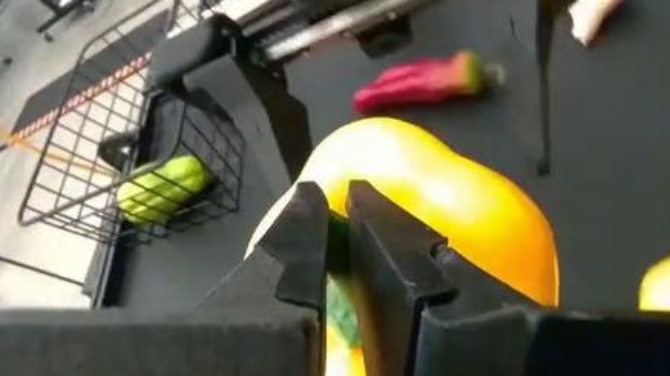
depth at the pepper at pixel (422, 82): 426 mm.
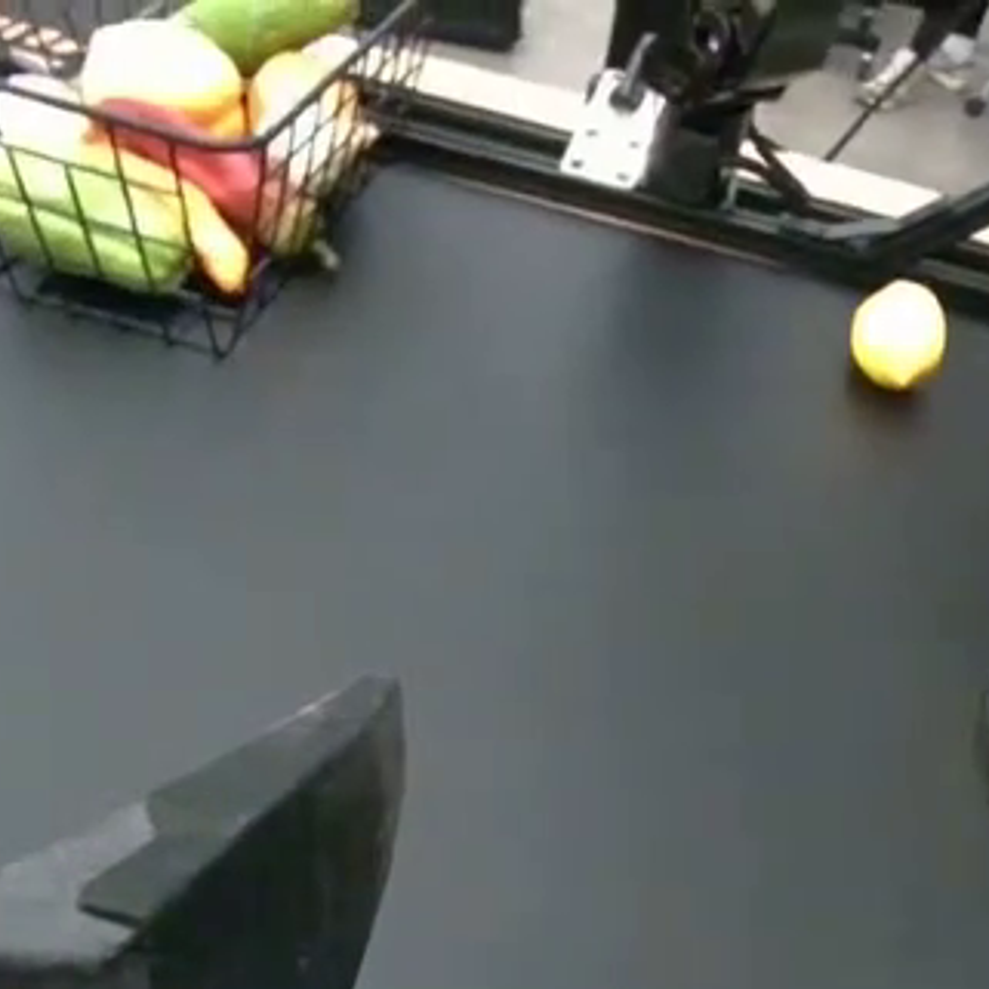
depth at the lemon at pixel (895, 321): 557 mm.
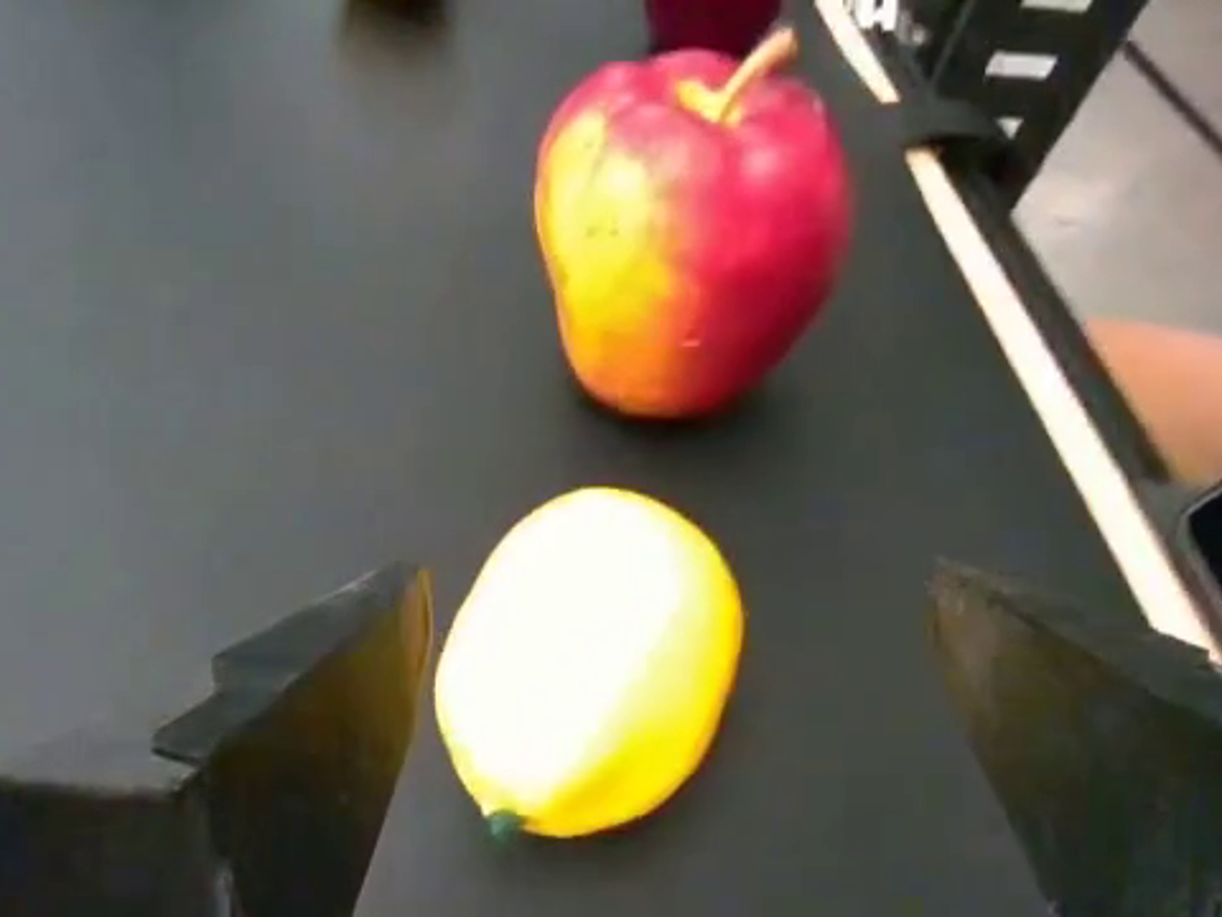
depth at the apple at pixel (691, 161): 169 mm.
